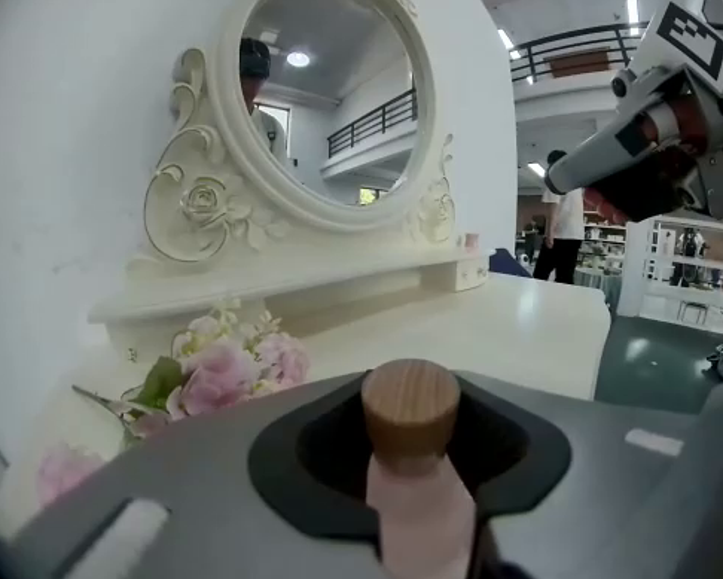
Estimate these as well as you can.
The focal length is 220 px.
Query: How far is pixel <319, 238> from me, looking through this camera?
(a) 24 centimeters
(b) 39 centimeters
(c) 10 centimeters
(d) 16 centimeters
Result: (b) 39 centimeters
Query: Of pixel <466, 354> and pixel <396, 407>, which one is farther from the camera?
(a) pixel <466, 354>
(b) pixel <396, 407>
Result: (a) pixel <466, 354>
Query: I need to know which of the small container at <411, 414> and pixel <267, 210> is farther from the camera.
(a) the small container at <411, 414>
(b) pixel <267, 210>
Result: (b) pixel <267, 210>
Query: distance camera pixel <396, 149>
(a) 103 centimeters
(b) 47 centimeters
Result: (b) 47 centimeters
